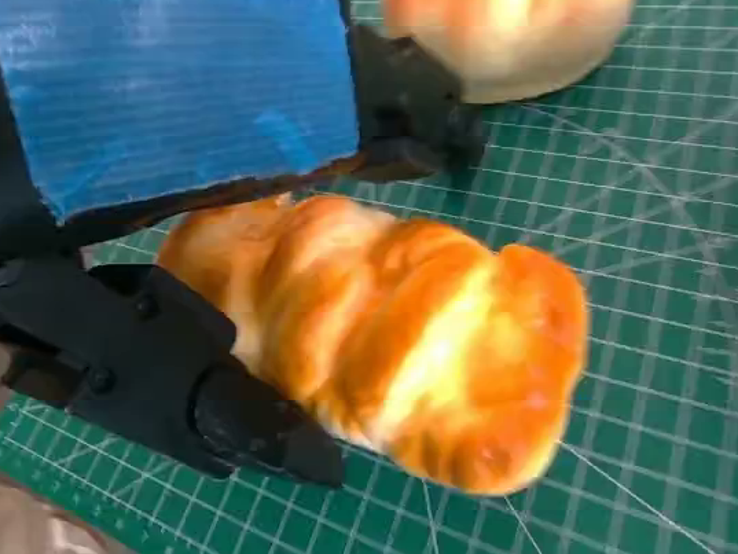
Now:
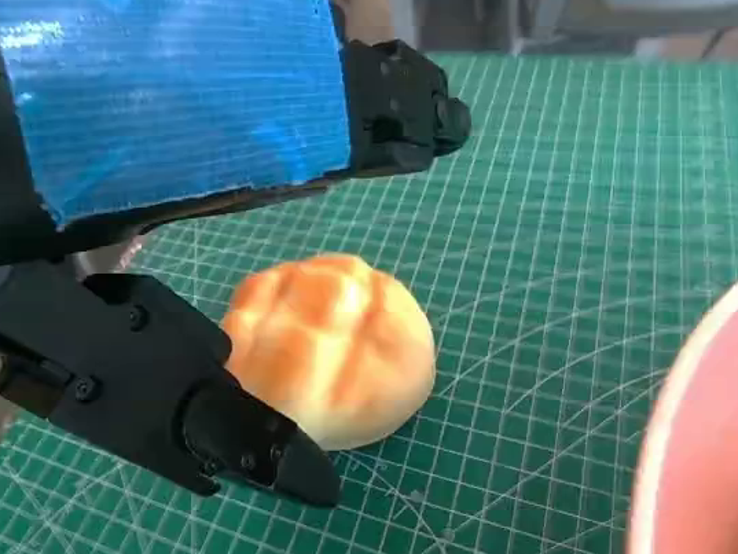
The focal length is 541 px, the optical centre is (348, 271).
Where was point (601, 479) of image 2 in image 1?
out of view
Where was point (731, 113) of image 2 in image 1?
out of view
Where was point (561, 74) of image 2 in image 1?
out of view
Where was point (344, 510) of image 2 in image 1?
[530, 153]
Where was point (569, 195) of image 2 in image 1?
out of view
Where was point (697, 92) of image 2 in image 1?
out of view
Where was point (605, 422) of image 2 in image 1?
out of view
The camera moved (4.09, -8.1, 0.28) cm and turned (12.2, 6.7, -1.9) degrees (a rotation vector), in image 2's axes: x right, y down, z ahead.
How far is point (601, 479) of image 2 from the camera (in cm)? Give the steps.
Match in image 1: out of view, so can't triangulate
Depth by eye: about 17.7 cm
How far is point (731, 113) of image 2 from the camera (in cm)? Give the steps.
Match in image 1: out of view, so can't triangulate
Depth by eye: about 27.1 cm
